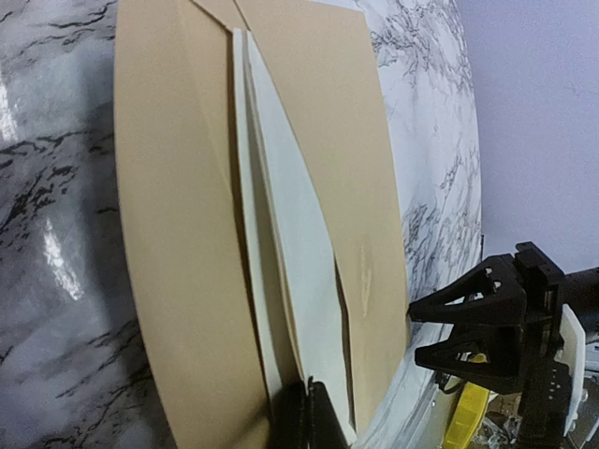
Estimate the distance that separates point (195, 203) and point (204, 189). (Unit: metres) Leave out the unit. 0.004
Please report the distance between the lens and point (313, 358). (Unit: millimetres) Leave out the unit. 108
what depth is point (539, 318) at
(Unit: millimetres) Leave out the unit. 154
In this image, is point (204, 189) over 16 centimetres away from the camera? Nope.
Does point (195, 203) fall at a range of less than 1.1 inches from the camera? Nope.
